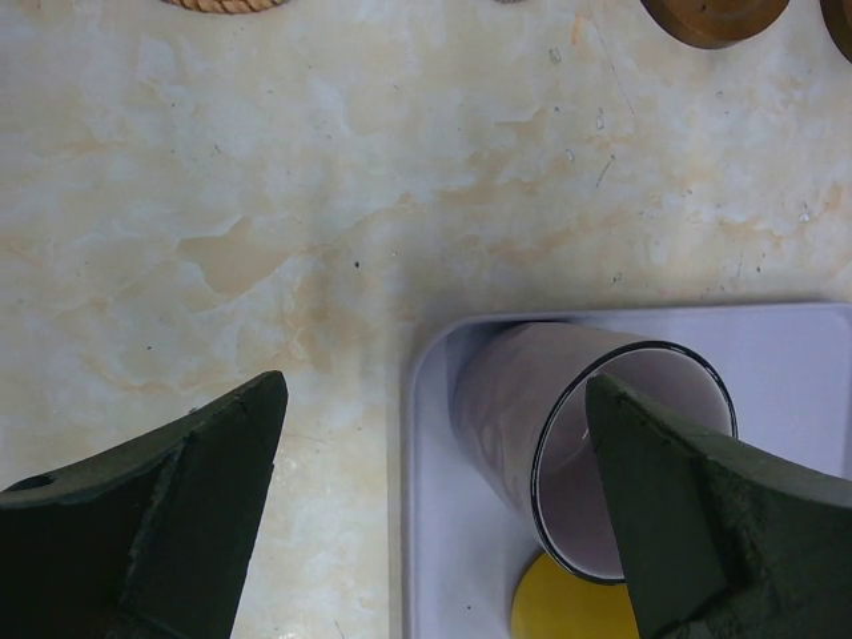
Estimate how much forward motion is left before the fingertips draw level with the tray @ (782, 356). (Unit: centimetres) Approximately 10.8 centimetres
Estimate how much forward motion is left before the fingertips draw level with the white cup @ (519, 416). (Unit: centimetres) Approximately 1.2 centimetres
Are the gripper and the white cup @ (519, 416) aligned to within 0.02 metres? Nope
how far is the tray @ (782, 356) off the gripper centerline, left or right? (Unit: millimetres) 213 millimetres to the right
